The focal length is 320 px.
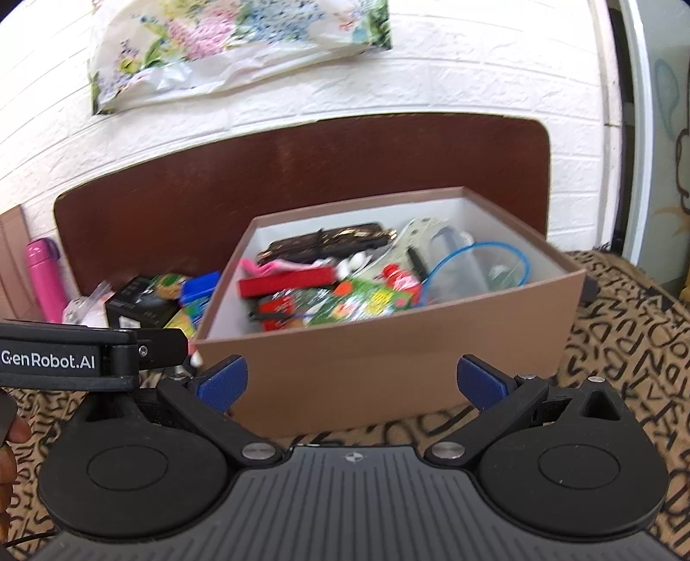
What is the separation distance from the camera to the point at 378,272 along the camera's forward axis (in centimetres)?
33.1

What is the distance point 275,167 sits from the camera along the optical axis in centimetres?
40.3

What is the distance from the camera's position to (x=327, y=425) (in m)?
0.247

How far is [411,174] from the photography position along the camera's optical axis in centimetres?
42.3

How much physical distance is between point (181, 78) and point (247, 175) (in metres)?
0.186

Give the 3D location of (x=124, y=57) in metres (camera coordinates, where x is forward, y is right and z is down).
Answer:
(0.282, -0.323, -0.314)

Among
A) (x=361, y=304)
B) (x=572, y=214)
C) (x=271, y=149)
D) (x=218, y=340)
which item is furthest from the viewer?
(x=572, y=214)

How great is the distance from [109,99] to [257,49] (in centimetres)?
22.7

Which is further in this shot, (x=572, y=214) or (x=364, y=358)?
(x=572, y=214)

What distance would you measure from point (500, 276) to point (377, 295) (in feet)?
0.380

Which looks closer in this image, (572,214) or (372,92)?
(372,92)

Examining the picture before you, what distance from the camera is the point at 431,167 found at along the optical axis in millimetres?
419

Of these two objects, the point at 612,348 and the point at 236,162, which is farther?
the point at 236,162

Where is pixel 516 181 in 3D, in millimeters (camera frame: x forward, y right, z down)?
(435, 250, -153)

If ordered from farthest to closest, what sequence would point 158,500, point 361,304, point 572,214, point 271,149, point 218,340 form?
point 572,214 > point 271,149 > point 361,304 > point 218,340 > point 158,500

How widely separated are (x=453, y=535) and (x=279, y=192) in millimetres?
430

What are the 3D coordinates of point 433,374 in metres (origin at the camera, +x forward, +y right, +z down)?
(0.228, 0.059, 0.070)

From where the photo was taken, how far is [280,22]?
0.310 metres

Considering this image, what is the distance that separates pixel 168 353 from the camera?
0.129 meters

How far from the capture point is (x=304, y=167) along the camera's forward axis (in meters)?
0.407

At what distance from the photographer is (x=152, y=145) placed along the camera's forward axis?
1.260ft

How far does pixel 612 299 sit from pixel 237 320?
462 mm

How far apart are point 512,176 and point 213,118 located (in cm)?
44.9
